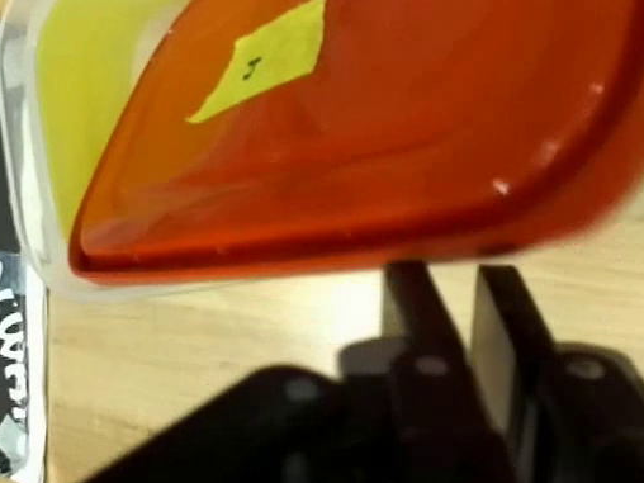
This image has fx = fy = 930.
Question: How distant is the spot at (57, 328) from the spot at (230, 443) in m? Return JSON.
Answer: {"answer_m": 0.324}

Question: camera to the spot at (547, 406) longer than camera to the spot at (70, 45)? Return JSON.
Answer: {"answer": false}

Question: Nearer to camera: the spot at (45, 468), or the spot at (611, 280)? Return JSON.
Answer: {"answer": "spot at (611, 280)"}

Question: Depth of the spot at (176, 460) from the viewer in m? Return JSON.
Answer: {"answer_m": 0.105}

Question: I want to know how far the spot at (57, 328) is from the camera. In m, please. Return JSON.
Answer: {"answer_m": 0.414}

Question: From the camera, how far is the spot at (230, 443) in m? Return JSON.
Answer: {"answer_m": 0.109}

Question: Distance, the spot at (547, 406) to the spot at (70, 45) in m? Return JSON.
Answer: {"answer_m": 0.261}

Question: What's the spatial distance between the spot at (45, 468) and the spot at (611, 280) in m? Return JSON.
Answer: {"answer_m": 0.279}

